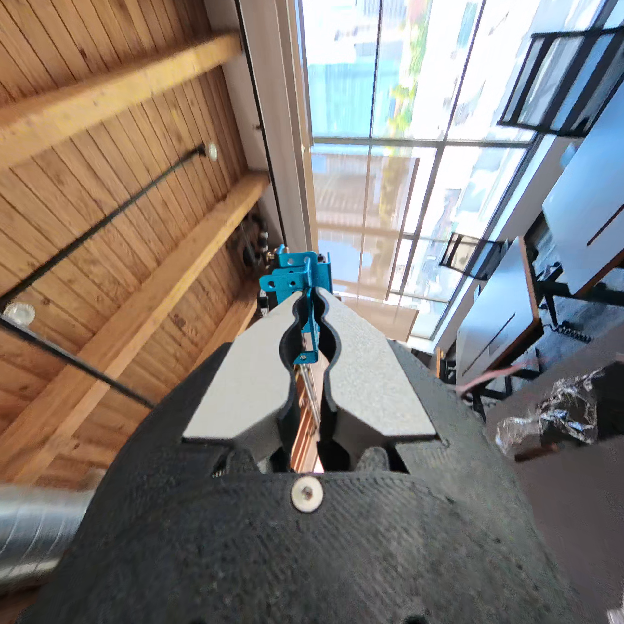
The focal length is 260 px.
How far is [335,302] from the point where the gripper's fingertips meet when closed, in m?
0.037

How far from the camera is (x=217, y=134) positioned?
275.9 cm

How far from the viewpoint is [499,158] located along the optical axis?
279.2 centimetres

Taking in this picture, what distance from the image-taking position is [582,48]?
4.437ft

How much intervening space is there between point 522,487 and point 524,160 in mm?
3324

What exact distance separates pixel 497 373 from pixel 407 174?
2485 mm

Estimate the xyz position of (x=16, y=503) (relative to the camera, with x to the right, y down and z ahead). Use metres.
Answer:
(-1.306, 0.845, 1.156)

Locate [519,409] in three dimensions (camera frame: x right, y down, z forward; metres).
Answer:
(0.557, 0.262, 0.703)

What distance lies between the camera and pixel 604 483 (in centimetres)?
43.3

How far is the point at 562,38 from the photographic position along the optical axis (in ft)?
4.500

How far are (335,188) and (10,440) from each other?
3812mm

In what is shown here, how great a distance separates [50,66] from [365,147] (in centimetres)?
269.9

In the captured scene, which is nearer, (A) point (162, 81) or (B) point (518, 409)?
(B) point (518, 409)

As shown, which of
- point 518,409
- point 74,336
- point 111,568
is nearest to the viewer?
point 111,568

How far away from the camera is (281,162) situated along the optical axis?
323.4 centimetres

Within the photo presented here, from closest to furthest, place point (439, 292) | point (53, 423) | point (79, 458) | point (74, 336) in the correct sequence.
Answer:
1. point (53, 423)
2. point (74, 336)
3. point (79, 458)
4. point (439, 292)

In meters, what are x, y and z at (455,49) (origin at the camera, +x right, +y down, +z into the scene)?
(1.245, -2.286, 2.277)

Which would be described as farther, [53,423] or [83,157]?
[83,157]

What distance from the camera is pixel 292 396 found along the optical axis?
0.244 ft

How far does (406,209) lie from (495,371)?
244.5cm

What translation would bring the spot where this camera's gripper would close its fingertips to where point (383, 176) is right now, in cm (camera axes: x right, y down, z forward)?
(90.4, -168.0, 312.9)

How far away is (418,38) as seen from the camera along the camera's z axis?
2287 mm

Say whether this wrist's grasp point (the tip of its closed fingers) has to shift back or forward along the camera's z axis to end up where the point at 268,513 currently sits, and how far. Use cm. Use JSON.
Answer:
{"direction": "back", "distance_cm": 10.6}

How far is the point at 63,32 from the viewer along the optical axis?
4.845 ft

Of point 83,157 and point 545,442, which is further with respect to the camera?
point 83,157

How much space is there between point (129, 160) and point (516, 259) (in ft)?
9.407

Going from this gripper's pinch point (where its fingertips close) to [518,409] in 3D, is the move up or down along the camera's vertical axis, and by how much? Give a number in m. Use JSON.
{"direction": "down", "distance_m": 0.277}
